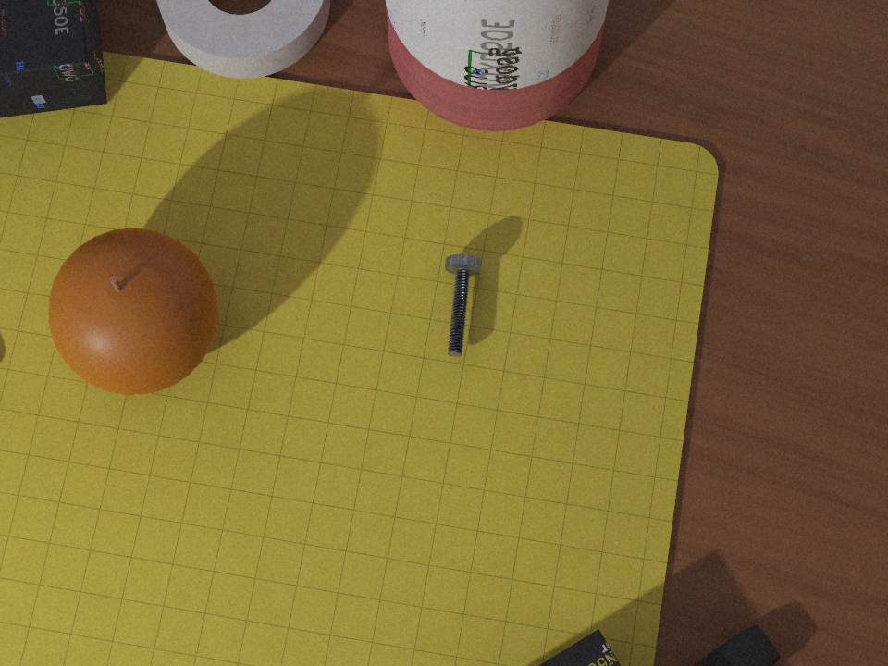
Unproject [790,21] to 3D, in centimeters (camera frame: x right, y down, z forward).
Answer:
(14.5, -13.0, 67.5)

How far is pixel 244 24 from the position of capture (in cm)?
65.2

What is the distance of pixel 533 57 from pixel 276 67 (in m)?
0.12

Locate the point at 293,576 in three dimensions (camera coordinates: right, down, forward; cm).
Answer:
(-5.7, 9.2, 60.9)

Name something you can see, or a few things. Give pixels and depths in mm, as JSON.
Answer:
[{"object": "bolt", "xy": [460, 297], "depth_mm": 630}]

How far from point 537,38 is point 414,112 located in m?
0.09

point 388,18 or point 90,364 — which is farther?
point 388,18

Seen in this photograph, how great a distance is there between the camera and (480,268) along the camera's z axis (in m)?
0.63

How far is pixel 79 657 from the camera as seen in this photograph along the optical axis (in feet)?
1.97

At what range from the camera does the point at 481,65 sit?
0.60 m

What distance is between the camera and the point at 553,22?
57.6 centimetres

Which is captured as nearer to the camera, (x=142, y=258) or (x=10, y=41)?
(x=142, y=258)

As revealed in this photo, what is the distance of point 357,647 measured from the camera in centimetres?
60.1

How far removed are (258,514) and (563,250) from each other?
159 mm

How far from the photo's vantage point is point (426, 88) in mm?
642

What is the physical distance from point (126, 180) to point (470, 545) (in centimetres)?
20.3

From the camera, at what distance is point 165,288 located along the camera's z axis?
1.914 feet
